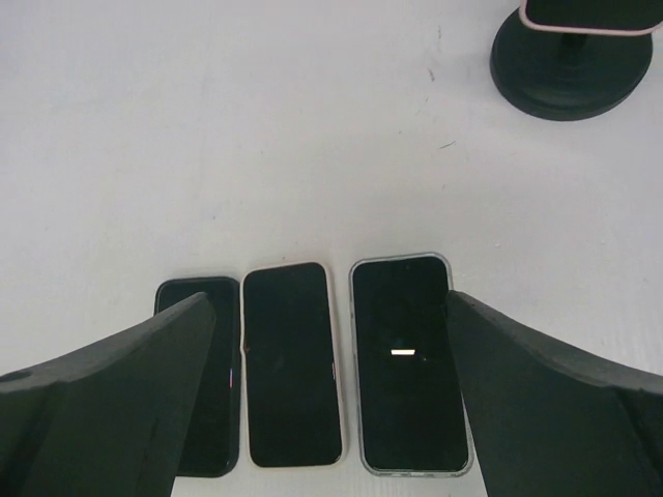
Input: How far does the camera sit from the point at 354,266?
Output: 30.8 cm
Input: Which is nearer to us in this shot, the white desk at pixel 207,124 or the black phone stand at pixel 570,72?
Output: the black phone stand
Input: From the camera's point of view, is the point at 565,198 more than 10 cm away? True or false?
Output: true
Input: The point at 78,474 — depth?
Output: 7.3 cm
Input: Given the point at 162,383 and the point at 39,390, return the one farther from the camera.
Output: the point at 162,383
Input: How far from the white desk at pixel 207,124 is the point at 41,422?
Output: 36.3 cm
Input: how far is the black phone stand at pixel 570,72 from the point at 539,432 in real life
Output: 31.2 cm
